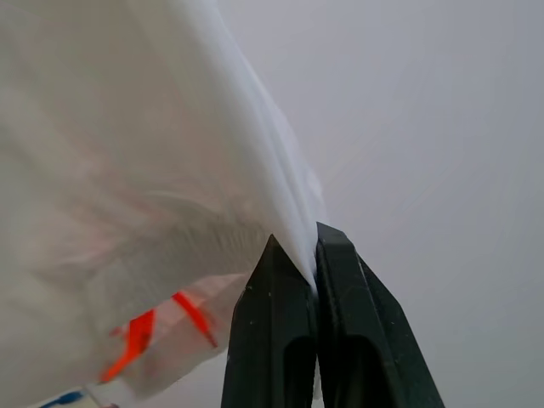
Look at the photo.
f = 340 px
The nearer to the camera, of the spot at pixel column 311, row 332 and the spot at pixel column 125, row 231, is the spot at pixel column 311, row 332.
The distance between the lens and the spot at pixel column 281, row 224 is 2.8 inches.
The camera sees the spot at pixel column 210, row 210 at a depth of 4.5 inches.
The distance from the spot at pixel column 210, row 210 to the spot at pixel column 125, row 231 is 1.6 inches.
